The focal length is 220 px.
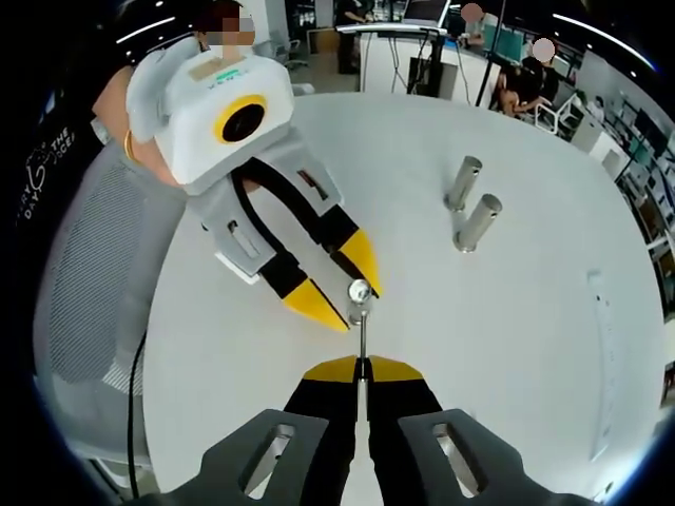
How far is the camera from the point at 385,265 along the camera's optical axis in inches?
7.92

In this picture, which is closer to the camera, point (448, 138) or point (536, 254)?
point (536, 254)

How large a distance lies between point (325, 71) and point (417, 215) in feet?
12.417

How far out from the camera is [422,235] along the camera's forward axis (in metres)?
0.215

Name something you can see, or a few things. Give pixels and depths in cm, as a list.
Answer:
- metal pin [361,290]: 12.3 cm

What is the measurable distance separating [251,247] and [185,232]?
0.191m

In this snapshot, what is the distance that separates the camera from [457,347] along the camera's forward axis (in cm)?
16.3

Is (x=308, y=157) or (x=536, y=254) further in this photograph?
(x=536, y=254)

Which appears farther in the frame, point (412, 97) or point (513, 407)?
point (412, 97)

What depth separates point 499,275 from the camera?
0.192 m

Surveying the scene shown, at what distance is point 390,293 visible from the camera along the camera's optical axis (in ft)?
0.618

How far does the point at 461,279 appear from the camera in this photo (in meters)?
0.192

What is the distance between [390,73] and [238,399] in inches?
79.27

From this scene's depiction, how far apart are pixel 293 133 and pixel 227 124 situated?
0.064 metres

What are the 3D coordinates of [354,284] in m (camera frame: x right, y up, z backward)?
(0.002, -0.014, -0.123)

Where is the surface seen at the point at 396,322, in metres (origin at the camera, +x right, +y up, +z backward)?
(0.036, -0.053, -0.177)

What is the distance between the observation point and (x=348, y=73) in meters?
2.492

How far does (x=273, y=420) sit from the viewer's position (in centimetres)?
5.2
